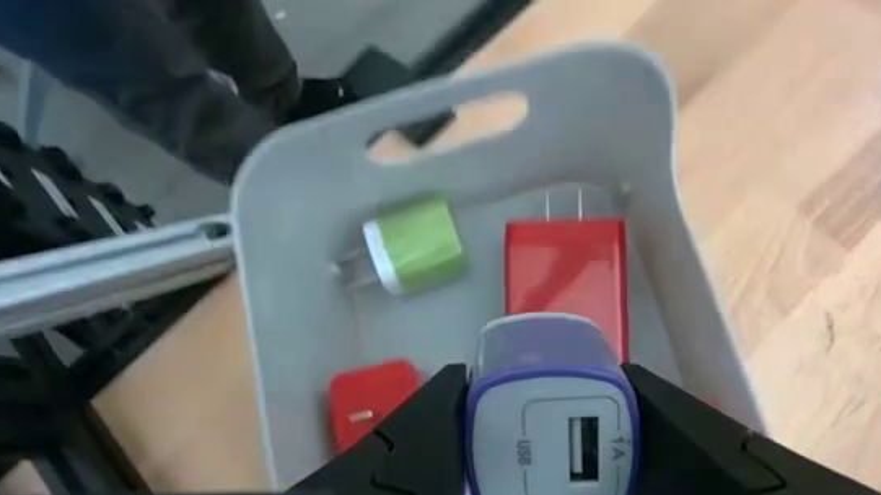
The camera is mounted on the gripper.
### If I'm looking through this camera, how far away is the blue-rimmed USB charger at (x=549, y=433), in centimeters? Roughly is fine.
about 8 centimeters

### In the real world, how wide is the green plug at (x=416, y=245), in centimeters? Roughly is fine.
about 3 centimeters

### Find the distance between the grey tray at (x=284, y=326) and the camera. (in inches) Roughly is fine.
about 7 inches

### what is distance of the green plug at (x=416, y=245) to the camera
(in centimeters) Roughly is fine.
about 21 centimeters

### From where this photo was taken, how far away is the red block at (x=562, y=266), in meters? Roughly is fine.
about 0.19 meters

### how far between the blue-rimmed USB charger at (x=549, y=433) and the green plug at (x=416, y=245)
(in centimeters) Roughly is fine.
about 14 centimeters

